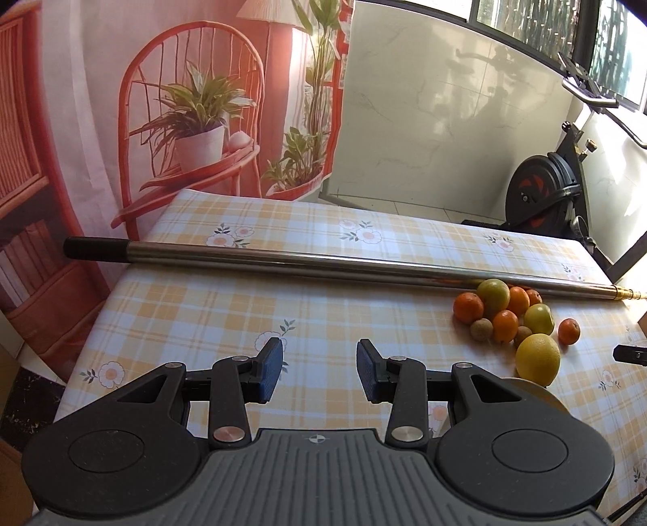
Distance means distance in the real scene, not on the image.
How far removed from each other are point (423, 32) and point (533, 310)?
127.6cm

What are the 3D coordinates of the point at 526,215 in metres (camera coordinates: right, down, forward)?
(0.984, -0.273, 1.163)

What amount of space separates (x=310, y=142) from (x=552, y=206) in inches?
41.32

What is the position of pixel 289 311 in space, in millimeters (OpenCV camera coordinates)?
(-31, 41, 326)

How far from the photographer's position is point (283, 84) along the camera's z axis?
72.6cm

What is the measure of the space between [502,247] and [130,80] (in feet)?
2.368

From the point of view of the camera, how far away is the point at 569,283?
375mm

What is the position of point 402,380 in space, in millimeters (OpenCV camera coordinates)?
(26, 33, 86)

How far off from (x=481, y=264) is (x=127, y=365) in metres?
0.493

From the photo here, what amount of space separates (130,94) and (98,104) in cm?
6.6

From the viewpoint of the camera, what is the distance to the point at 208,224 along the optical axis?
0.429m

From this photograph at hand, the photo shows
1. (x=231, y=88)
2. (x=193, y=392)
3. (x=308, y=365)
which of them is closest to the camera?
(x=193, y=392)

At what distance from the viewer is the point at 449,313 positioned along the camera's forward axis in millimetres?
345

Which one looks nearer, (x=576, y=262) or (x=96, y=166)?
(x=96, y=166)

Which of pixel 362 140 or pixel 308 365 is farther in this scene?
pixel 362 140

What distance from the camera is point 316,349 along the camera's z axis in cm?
29.5

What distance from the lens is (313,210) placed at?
0.487 m

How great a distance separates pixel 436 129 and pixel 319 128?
64.2 cm

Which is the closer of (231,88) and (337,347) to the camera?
(337,347)

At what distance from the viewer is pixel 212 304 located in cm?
31.9

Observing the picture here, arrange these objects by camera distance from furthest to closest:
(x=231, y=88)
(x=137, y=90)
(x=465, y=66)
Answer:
(x=465, y=66) → (x=231, y=88) → (x=137, y=90)

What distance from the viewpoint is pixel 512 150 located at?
4.240 feet

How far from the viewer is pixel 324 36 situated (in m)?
0.757
